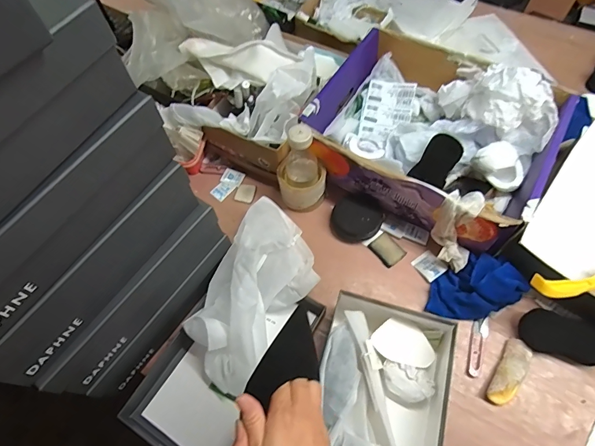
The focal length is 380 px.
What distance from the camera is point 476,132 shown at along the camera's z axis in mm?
710

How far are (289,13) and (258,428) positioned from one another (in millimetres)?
917

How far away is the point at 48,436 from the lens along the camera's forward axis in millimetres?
1188

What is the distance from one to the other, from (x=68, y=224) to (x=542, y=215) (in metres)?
0.710

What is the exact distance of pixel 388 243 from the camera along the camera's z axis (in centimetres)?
71.4

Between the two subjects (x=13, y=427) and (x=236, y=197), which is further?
(x=13, y=427)

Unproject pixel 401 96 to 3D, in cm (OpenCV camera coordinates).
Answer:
(22.3, -27.2, 81.4)

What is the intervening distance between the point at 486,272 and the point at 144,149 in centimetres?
54.8

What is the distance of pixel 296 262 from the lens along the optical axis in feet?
2.091

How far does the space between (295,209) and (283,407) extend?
425 millimetres

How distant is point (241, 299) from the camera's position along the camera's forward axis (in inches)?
22.87

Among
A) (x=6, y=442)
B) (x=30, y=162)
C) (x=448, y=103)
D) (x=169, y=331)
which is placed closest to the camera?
(x=30, y=162)

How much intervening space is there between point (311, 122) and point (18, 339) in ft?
1.746

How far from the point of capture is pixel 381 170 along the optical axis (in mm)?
641

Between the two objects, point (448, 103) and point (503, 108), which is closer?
point (503, 108)

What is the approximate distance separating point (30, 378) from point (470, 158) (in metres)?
0.740

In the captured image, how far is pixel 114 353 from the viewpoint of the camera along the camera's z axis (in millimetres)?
540

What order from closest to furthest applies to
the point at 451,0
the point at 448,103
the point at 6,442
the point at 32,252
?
the point at 32,252 → the point at 448,103 → the point at 451,0 → the point at 6,442

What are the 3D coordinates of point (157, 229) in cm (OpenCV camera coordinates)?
(-18.4, 0.8, 50.5)

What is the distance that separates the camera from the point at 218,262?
661 millimetres

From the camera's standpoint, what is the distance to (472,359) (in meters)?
0.617

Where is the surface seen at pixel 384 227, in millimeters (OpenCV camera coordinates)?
(166, 9, 727)

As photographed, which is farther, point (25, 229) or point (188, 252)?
point (188, 252)
